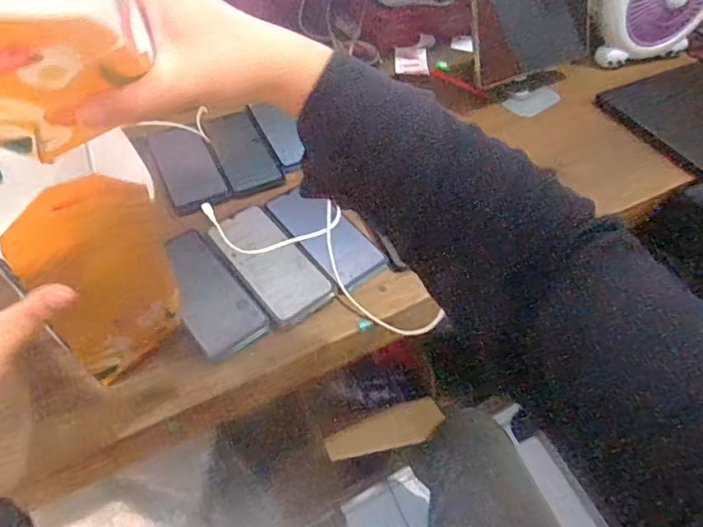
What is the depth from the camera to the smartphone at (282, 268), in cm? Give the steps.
Edges: (234, 215), (312, 313)
Real size across the view: about 14.6 cm
Size in the image = sqrt((312 - 234)^2 + (313 - 215)^2) = 125 px
Focal length: about 510 px
Depth = focal length * real size / size in the image = 510 * 14.6 / 125 = 59.6 cm
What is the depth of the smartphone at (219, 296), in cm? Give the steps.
Edges: (170, 241), (243, 348)
Real size across the view: about 14.3 cm
Size in the image = sqrt((243 - 170)^2 + (348 - 241)^2) = 130 px
Depth = focal length * real size / size in the image = 510 * 14.3 / 130 = 56.1 cm
